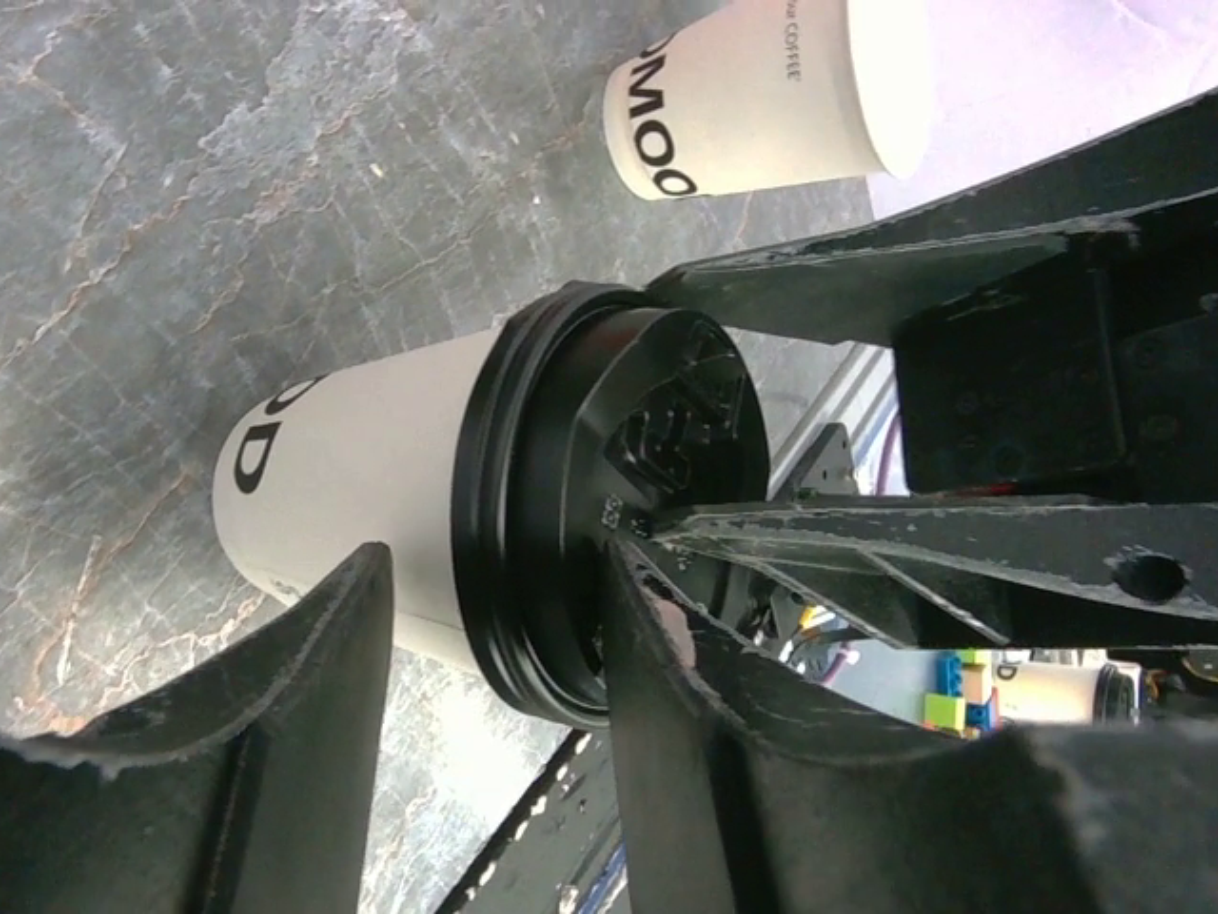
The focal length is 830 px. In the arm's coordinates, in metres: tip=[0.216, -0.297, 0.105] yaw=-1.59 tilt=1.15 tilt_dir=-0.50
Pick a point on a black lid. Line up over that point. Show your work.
Black lid: pixel (615, 423)
Where the gripper would land: (282, 549)
Offset right in the image ≈ 0.010 m
Offset up in the image ≈ 0.024 m
Image right, in the arm's axes = (cos(yaw), sin(yaw)) = (cos(-1.59), sin(-1.59)) = (-0.019, -1.000)
Image up, in the arm's axes = (-sin(yaw), cos(yaw)) = (1.000, -0.019)
Move = offset right * image right + offset up * image up = 0.010 * (-0.019, -1.000) + 0.024 * (1.000, -0.019) = (0.024, -0.010) m
Target = tip + move = (0.216, -0.297) + (0.024, -0.010) = (0.240, -0.307) m
Length of the move = sqrt(0.024^2 + (-0.010)^2) = 0.026 m
Lined up before moving (within 0.02 m)? 0.026 >= 0.02, so no
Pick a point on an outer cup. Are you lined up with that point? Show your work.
Outer cup: pixel (771, 99)
Where the gripper would land: (282, 549)
Offset right in the image ≈ 0.172 m
Offset up in the image ≈ 0.158 m
Image right, in the arm's axes = (cos(yaw), sin(yaw)) = (cos(-1.59), sin(-1.59)) = (-0.019, -1.000)
Image up, in the arm's axes = (-sin(yaw), cos(yaw)) = (1.000, -0.019)
Move = offset right * image right + offset up * image up = 0.172 * (-0.019, -1.000) + 0.158 * (1.000, -0.019) = (0.155, -0.175) m
Target = tip + move = (0.216, -0.297) + (0.155, -0.175) = (0.371, -0.472) m
Length of the move = sqrt(0.155^2 + (-0.175)^2) = 0.234 m
Lined up (within 0.02 m)? 0.234 >= 0.02, so no
